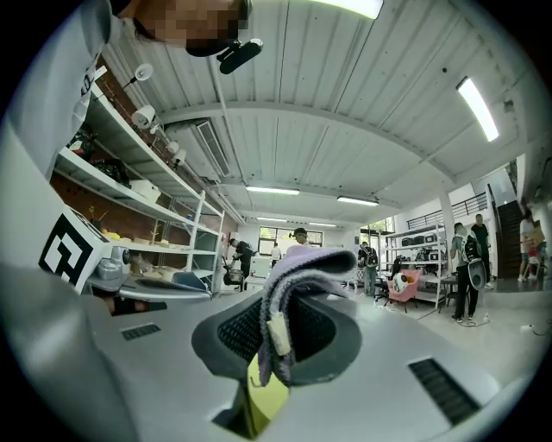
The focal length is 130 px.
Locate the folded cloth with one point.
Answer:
(293, 285)

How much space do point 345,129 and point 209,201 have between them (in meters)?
3.659

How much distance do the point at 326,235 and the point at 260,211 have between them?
3.073 meters

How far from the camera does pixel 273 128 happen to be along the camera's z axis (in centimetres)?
176.8

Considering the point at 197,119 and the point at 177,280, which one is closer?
the point at 177,280

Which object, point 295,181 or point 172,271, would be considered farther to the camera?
point 295,181

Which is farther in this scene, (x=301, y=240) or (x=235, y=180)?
(x=235, y=180)

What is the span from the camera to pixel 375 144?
67.51 inches

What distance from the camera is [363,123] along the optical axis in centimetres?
138.8

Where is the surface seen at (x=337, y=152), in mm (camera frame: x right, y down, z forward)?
(1075, -1312, 2103)

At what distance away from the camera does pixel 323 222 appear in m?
5.384

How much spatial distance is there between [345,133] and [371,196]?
2.471m

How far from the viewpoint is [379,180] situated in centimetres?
263.7

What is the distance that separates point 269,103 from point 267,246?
16.643 feet

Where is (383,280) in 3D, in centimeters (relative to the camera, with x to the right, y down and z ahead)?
(283.7, 157.3, 280.7)

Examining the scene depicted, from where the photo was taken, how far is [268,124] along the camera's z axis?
1.707 metres

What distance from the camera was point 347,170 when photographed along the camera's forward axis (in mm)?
2546

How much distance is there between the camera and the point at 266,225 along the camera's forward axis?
19.171 feet
